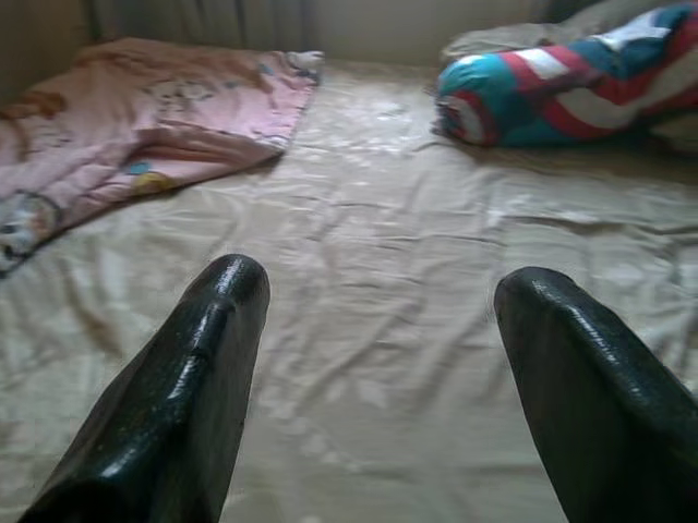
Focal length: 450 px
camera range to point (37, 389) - 17.7 inches
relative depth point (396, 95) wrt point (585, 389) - 44.3 inches
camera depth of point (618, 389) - 2.4 inches
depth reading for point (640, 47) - 33.5 inches
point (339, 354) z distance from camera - 20.1 inches
